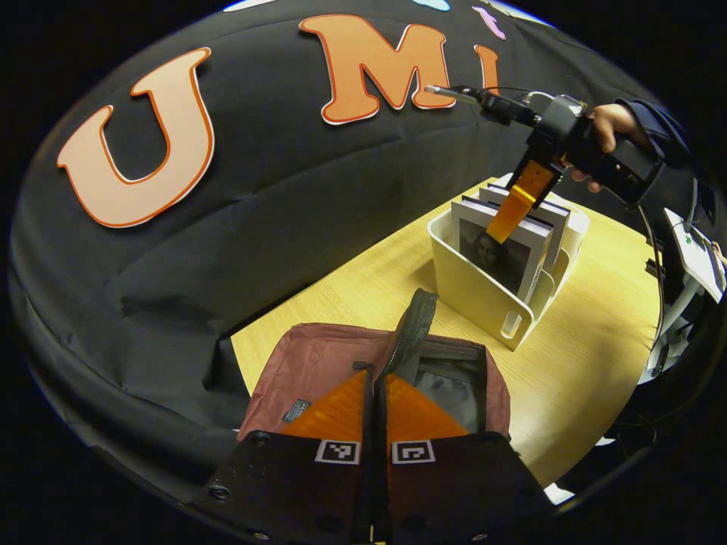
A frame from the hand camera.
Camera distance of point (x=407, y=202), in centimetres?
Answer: It's 61.6 cm away.
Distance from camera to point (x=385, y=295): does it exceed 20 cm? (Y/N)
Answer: Y
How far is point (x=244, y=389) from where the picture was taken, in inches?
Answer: It's 18.0 in away.
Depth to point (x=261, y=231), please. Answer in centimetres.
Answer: It's 41.9 cm away.
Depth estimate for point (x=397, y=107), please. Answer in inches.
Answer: Depth: 14.8 in.
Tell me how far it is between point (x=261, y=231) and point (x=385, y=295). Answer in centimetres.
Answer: Around 30.7 cm, point to point.
